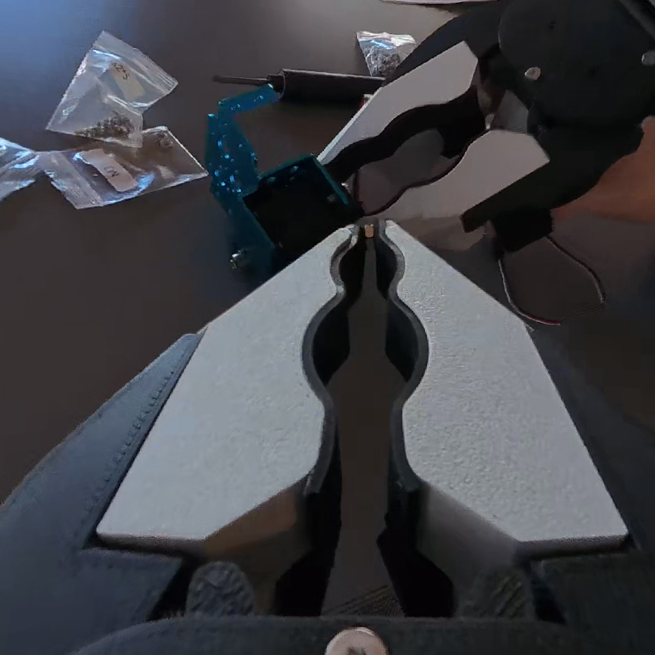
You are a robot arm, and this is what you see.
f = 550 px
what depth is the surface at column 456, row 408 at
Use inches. 3.2 in
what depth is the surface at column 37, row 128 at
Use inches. 9.9 in
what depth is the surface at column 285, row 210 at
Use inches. 8.1 in
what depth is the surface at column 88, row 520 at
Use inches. 2.8 in
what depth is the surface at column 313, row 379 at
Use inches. 3.5 in
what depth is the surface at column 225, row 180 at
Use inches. 8.8 in
